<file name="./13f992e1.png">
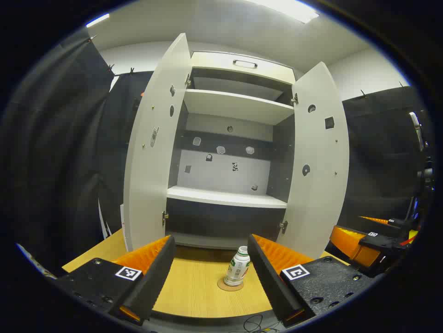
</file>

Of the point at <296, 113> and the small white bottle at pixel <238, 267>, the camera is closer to the small white bottle at pixel <238, 267>.
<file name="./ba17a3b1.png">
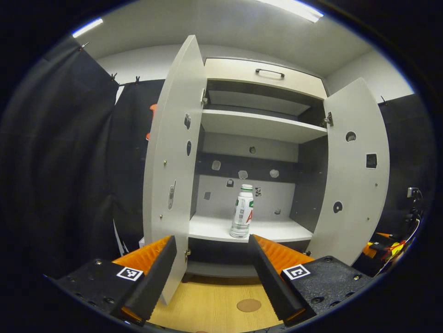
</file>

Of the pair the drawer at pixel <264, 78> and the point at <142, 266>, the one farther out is the drawer at pixel <264, 78>.
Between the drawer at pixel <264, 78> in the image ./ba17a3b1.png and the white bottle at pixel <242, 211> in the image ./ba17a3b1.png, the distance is 54.0cm.
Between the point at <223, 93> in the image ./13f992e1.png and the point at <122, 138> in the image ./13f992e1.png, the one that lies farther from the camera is the point at <122, 138> in the image ./13f992e1.png.
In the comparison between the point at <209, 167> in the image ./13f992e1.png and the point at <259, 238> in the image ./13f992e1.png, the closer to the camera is the point at <259, 238> in the image ./13f992e1.png.
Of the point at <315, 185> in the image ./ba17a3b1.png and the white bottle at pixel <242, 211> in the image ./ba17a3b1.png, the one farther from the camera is the point at <315, 185> in the image ./ba17a3b1.png.
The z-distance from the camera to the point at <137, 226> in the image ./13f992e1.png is 24.5cm.
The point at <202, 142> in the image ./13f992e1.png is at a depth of 76.8cm.
